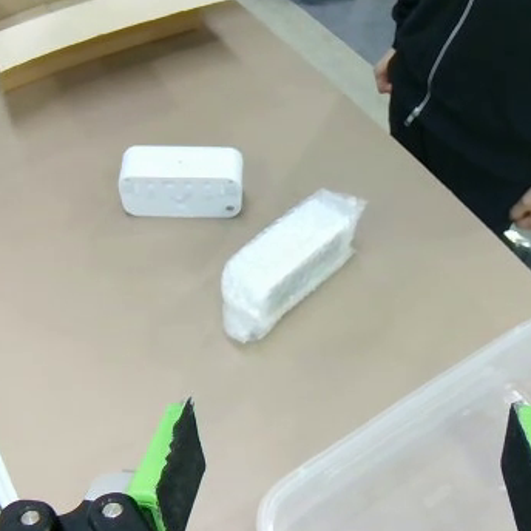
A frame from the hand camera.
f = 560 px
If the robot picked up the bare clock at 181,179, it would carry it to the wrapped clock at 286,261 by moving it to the right in the frame.
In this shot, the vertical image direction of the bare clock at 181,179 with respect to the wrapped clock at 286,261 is up.
